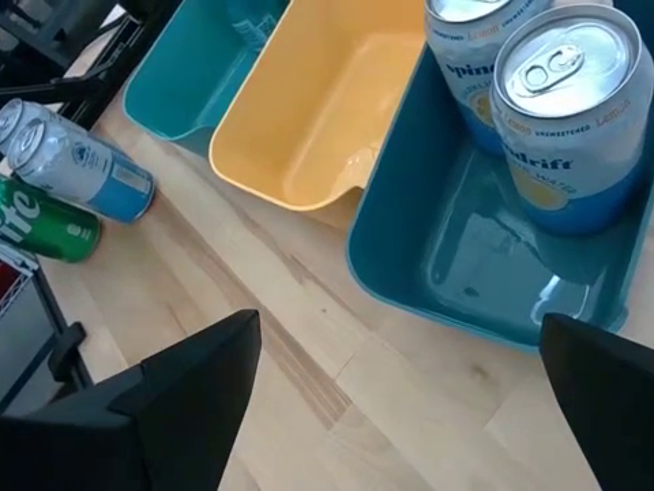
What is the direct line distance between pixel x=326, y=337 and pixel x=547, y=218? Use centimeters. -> 17.5 centimeters.
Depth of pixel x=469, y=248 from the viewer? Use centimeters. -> 29.1 centimeters.
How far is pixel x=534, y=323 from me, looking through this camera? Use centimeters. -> 25.4 centimeters.
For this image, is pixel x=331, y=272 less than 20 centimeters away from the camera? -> No.
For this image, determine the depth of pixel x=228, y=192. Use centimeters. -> 44.4 centimeters.
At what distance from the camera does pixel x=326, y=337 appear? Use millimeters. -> 331 millimeters.
